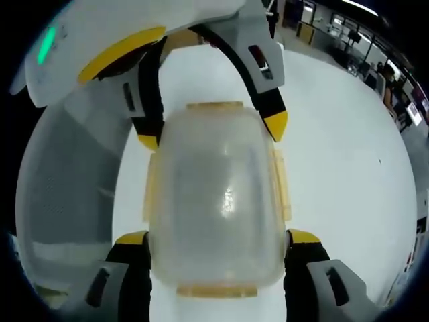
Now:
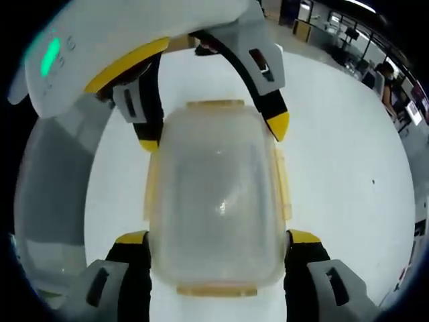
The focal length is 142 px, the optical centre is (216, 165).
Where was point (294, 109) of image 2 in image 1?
[316, 100]
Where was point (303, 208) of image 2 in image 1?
[335, 172]
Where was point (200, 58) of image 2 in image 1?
hidden
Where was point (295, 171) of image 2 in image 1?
[325, 144]
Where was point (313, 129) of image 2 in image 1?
[331, 115]
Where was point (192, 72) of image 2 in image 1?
[227, 63]
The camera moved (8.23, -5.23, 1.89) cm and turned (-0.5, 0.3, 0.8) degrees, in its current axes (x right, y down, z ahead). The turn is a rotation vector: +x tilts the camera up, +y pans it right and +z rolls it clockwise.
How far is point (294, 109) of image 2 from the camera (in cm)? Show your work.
Same point in image 1: (316, 100)
Lens distortion: too large to triangulate
Depth by eye ≈ 23.1 cm
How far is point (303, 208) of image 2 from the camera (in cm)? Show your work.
Same point in image 1: (335, 172)
Lens distortion: too large to triangulate
Depth by eye ≈ 16.4 cm
